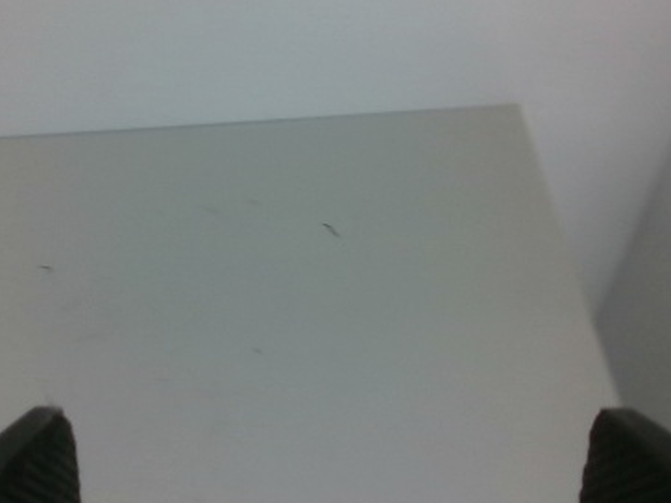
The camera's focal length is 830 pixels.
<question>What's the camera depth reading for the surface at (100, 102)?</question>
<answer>66.0 cm</answer>
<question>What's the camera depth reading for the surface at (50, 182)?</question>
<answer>65.5 cm</answer>
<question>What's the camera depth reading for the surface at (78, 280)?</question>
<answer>59.9 cm</answer>
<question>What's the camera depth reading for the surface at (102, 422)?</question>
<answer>53.2 cm</answer>
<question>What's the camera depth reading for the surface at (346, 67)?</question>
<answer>65.3 cm</answer>
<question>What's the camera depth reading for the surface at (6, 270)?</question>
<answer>60.3 cm</answer>
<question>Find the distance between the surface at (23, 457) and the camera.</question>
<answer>9.5 cm</answer>
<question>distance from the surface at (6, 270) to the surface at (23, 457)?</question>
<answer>54.8 cm</answer>
